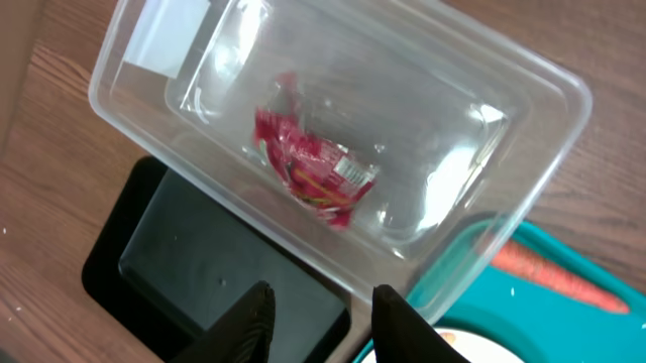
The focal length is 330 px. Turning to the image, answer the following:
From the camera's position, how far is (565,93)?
0.187 metres

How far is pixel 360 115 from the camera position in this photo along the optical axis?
315 millimetres

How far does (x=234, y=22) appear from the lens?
13.24 inches

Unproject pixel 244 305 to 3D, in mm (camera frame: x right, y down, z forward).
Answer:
(-18, 29, 76)

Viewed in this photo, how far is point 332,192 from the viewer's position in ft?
0.974

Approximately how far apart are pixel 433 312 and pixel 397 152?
0.488 ft

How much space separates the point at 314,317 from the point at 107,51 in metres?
0.309

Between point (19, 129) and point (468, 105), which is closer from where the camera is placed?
point (468, 105)

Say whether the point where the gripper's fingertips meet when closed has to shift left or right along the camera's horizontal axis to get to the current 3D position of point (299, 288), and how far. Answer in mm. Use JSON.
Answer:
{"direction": "left", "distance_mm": 25}

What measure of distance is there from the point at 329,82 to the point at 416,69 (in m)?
0.082

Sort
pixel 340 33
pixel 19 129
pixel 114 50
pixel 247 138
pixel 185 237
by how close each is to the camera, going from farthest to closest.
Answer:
pixel 19 129 > pixel 185 237 > pixel 247 138 > pixel 340 33 > pixel 114 50

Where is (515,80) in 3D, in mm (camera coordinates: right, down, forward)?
(165, -88, 280)

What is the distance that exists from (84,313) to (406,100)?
0.481 meters

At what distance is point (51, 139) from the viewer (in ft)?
1.359

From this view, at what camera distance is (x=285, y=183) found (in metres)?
0.313

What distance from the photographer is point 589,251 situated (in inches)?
11.12

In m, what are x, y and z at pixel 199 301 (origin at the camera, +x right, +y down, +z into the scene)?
(-0.145, 0.140, 0.380)

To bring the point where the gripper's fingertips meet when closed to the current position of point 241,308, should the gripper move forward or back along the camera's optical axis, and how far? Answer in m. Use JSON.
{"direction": "back", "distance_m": 0.020}

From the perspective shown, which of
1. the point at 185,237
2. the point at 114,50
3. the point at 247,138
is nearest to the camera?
the point at 114,50

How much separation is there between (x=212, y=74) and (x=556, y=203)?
35.5 centimetres

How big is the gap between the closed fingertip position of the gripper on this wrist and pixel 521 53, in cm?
18.6

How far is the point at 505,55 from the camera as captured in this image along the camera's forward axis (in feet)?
0.643

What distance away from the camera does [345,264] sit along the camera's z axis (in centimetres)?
33.7

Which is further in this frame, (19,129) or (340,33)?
(19,129)

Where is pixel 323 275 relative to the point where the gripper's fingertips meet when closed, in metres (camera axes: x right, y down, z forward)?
(0.001, 0.064, 0.247)

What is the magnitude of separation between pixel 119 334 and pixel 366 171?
381 millimetres

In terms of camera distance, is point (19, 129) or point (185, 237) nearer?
point (185, 237)
